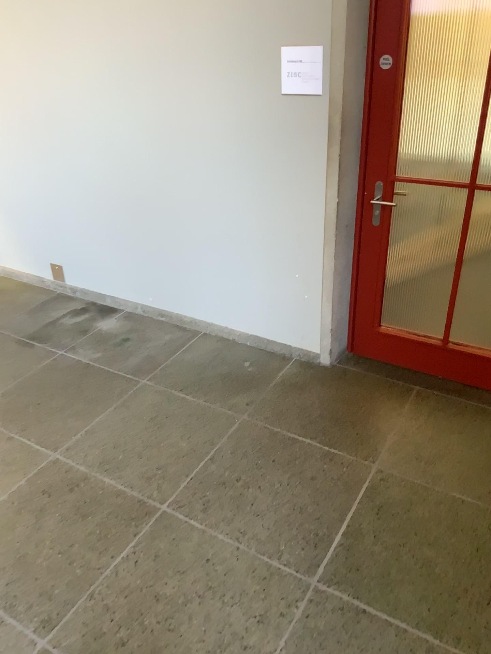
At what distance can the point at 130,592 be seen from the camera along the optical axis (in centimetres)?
205

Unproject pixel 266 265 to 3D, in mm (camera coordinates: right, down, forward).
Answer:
(126, -318, 3189)

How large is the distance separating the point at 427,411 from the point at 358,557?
3.27ft

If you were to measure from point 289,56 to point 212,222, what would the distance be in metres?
1.04

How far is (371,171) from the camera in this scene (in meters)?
2.77

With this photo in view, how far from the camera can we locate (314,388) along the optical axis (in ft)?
10.1

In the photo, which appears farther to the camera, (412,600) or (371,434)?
(371,434)

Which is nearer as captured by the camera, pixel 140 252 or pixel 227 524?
pixel 227 524

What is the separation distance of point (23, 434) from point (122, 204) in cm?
158

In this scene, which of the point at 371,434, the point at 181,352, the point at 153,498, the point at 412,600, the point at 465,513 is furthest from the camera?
the point at 181,352

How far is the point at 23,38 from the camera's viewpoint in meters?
3.38

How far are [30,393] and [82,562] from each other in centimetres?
127

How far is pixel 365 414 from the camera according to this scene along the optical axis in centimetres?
286

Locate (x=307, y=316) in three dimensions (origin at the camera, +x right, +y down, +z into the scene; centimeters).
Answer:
(37, -2, 319)

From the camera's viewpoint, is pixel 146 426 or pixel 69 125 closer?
pixel 146 426

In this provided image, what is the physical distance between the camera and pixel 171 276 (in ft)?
12.0

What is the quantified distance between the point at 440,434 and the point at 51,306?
2.87 m

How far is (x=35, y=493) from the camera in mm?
2496

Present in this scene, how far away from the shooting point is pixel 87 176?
3627mm

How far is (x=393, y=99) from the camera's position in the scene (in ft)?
8.52

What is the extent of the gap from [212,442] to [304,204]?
51.9 inches

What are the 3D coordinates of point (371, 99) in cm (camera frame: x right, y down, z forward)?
(60, -105, 258)

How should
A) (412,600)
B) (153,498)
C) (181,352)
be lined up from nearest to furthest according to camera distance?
(412,600)
(153,498)
(181,352)
